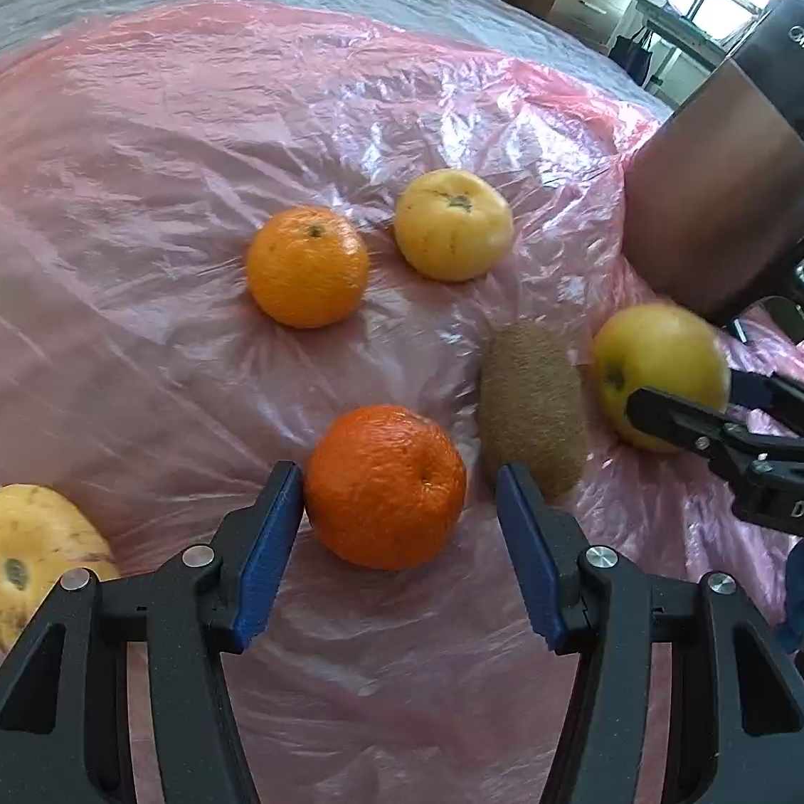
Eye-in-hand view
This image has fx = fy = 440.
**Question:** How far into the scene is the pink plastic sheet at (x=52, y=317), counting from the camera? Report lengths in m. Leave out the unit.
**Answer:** 0.117

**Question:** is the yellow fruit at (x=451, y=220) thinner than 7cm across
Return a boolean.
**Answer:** true

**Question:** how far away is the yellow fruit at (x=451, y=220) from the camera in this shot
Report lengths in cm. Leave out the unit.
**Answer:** 16.8

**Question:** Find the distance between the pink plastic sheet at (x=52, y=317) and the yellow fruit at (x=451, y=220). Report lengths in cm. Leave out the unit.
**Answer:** 15.6

